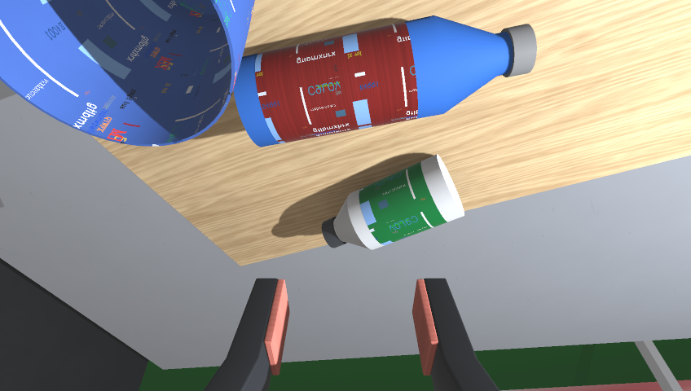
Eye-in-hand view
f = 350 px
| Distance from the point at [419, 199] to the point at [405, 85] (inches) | 5 inches |
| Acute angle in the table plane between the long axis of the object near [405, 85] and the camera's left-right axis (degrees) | 11° |
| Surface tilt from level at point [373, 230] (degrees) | 24° |
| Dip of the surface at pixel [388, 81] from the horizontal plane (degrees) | 25° |
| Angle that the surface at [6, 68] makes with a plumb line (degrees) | 2° |
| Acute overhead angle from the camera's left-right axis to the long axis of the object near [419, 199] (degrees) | 32° |
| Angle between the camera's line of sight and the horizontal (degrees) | 43° |
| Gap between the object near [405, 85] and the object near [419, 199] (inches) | 2 inches |
